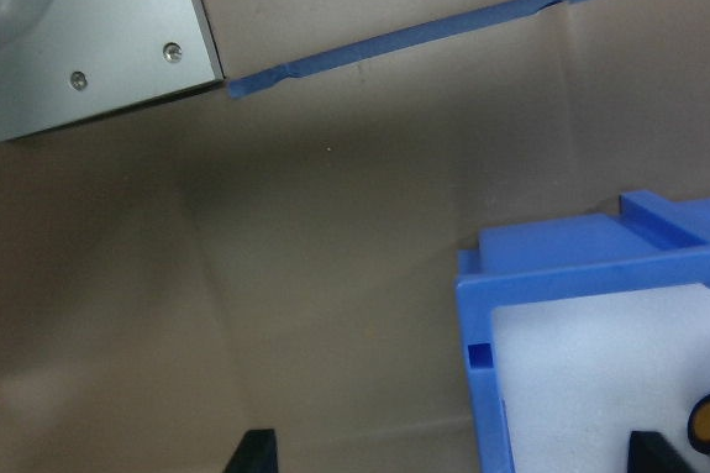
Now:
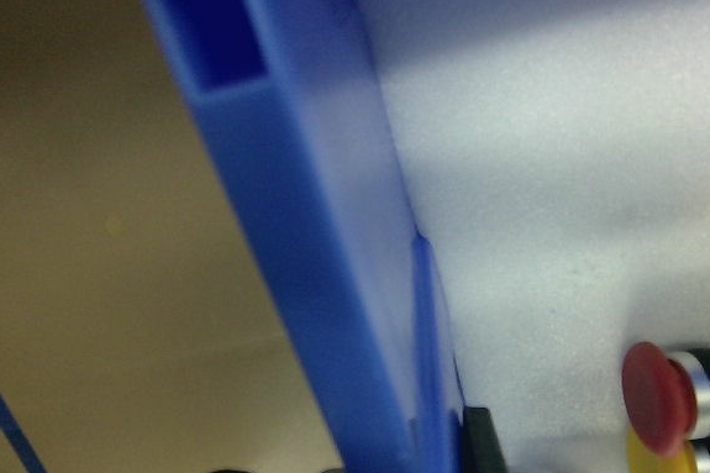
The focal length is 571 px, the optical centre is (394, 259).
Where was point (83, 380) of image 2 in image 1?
[332, 440]
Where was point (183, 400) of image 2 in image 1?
[403, 460]
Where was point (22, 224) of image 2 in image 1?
[312, 324]
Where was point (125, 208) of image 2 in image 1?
[382, 315]
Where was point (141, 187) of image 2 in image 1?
[395, 301]
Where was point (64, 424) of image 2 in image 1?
out of view
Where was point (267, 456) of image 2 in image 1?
out of view
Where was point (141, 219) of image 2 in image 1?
[392, 323]
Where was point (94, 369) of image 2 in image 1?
[342, 432]
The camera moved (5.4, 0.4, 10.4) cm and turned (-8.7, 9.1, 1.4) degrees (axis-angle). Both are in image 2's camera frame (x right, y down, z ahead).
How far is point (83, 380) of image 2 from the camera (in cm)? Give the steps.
In image 1: (332, 440)
Lens distortion: small
Without the rotation = (332, 440) rotated by (8.7, -9.1, -1.4) degrees = (245, 355)
Disparity in x = 245 - 83 = 162 px
Pixels from centre = 245 - 394 = -149 px
Depth = (focal length × move right - pixels from centre × move ahead) / disparity = (571 × 5.4 - (-149) × 10.4) / 162 = (3083.4 - (-1549.6)) / 162 = 4633 / 162 = 28.6 cm
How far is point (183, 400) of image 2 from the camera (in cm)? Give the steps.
In image 1: (403, 460)
Lens distortion: small
Without the rotation = (403, 460) rotated by (8.7, -9.1, -1.4) degrees = (317, 369)
Disparity in x = 317 - 183 = 134 px
Pixels from centre = 317 - 394 = -77 px
Depth = (focal length × move right - pixels from centre × move ahead) / disparity = (571 × 5.4 - (-77) × 10.4) / 134 = (3083.4 - (-800.8)) / 134 = 3884.2 / 134 = 29.0 cm
